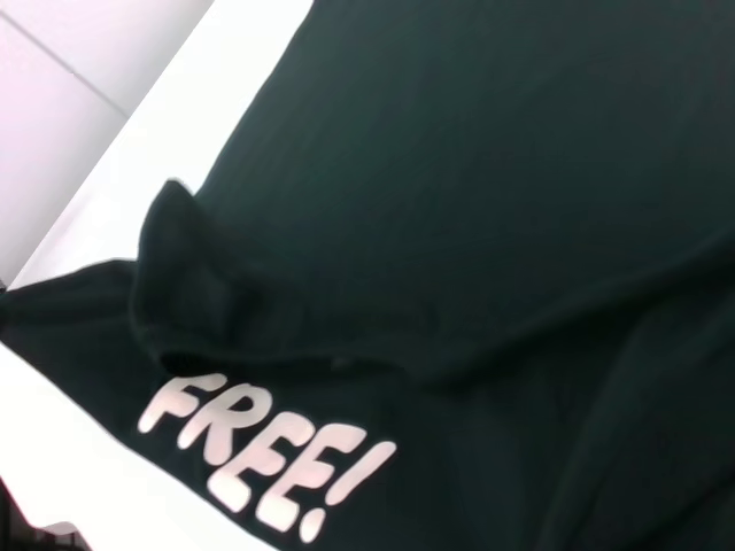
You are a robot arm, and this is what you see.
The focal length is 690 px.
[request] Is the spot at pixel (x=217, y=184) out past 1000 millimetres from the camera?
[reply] No.
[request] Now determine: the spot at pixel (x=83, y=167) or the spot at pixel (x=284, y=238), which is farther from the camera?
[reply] The spot at pixel (x=83, y=167).
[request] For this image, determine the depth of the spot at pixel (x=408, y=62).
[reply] Roughly 505 millimetres.
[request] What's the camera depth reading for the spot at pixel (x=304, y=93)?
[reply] Roughly 572 millimetres.
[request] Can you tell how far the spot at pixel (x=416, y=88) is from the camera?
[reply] Roughly 490 millimetres.
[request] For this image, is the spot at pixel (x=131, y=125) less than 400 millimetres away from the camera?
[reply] No.
